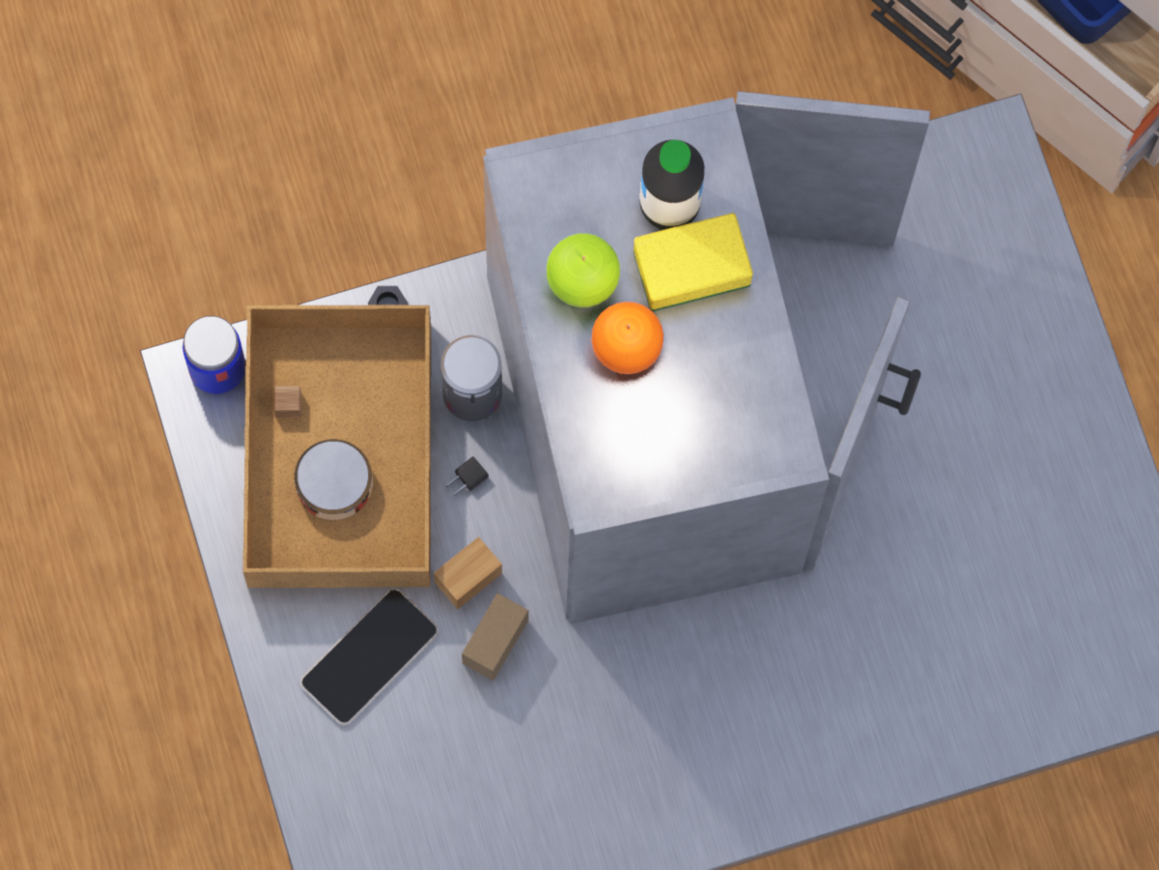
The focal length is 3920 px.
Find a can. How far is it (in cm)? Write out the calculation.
Position in the image: (333, 479)
Endpoints: (333, 439), (333, 519)
Apparent span = 519 - 439 = 80 px
Physical span ≈ 8.9 cm
Distance from the camera = focal length · physical span / apparent span = 3920 · 8.9 / 80 = 436.1 cm
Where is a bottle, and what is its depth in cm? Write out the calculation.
Position in the image: (671, 184)
Endpoints: (641, 181), (702, 188)
Apparent span = √((702 - 641)² + (188 - 181)²) = 61 px
Physical span ≈ 6.0 cm
Distance from the camera = focal length · physical span / apparent span = 3920 · 6.0 / 61 = 385.6 cm
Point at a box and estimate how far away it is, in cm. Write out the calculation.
Position in the image: (494, 636)
Endpoints: (475, 670), (515, 602)
Apparent span = √((515 - 475)² + (670 - 602)²) = 79 px
Physical span ≈ 8.5 cm
Distance from the camera = focal length · physical span / apparent span = 3920 · 8.5 / 79 = 421.8 cm
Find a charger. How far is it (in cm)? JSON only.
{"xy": [469, 475], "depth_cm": 431.1}
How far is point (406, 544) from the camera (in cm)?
430.3
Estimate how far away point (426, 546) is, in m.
4.23
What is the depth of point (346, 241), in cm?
530.2
